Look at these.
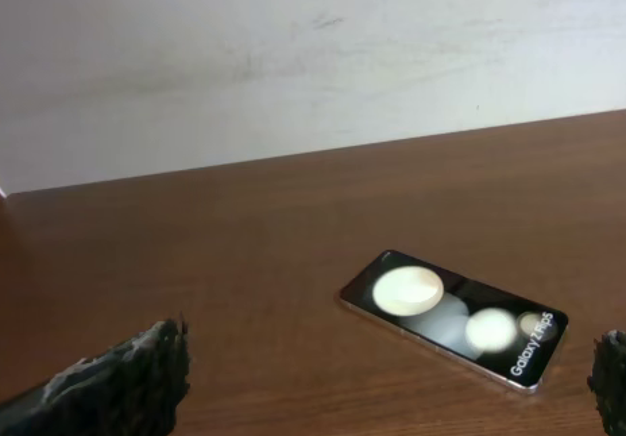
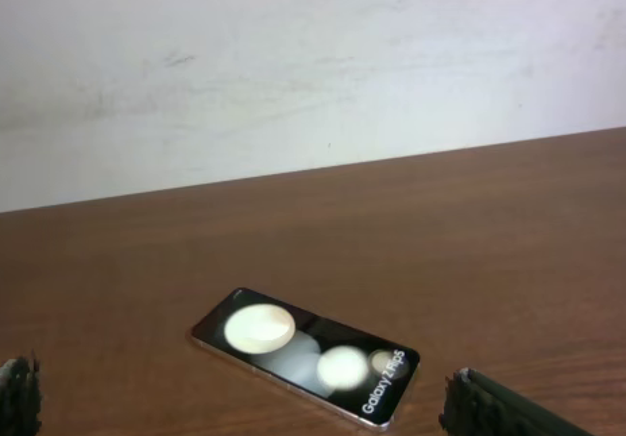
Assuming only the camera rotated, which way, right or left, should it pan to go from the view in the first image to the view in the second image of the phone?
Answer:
Right.
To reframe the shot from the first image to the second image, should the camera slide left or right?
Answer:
Right.
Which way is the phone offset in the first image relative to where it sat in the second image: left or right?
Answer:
Right.
